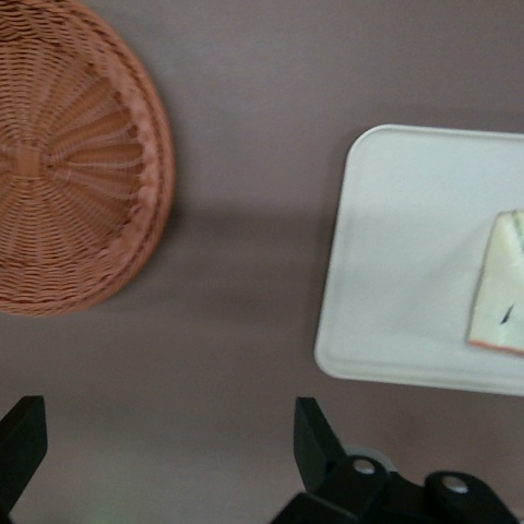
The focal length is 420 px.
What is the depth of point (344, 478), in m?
0.10
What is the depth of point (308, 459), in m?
0.13
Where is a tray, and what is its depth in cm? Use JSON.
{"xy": [397, 272], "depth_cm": 43.2}
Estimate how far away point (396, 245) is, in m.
0.42
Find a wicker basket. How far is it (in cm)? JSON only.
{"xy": [16, 153], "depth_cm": 41.8}
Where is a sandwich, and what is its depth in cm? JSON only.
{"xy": [514, 286], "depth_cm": 42.7}
